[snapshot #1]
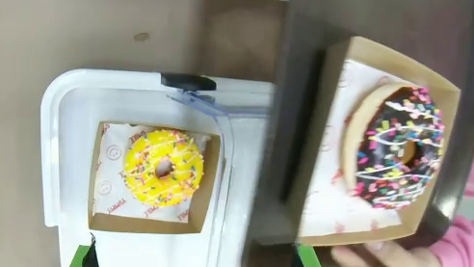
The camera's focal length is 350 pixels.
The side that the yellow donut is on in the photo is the left.
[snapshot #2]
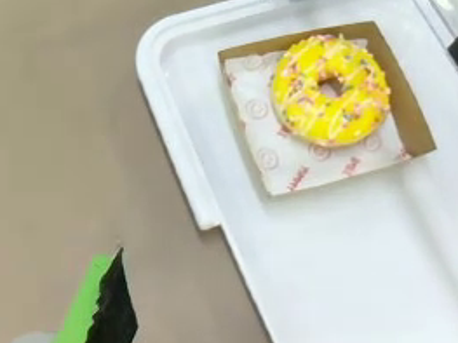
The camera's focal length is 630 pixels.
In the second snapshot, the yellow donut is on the right.
